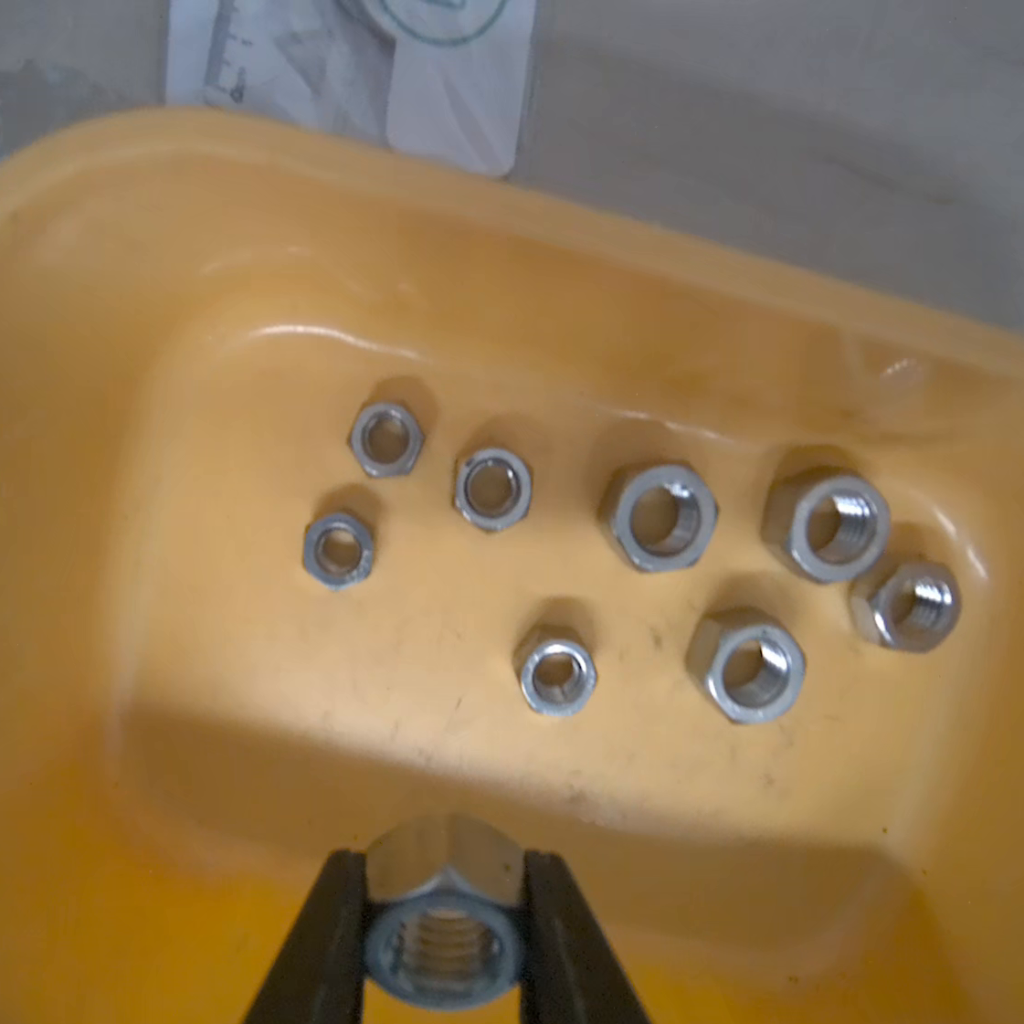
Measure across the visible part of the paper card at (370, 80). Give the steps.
Physical size: about 8.3 cm
Edge pixels: (165, 70), (528, 89)
Size in the image = sqrt((528 - 165)^2 + (89 - 70)^2) = 363 px
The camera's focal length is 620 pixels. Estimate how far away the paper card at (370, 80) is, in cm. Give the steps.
Distance from the camera = focal length * physical size / size in the image = 620 * 8.3 / 363 = 14.2 cm
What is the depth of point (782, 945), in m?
0.178
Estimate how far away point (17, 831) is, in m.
0.132
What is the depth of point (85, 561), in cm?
14.2
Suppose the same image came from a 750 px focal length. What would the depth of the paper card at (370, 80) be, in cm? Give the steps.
Distance from the camera = focal length * physical size / size in the image = 750 * 8.3 / 363 = 17.1 cm
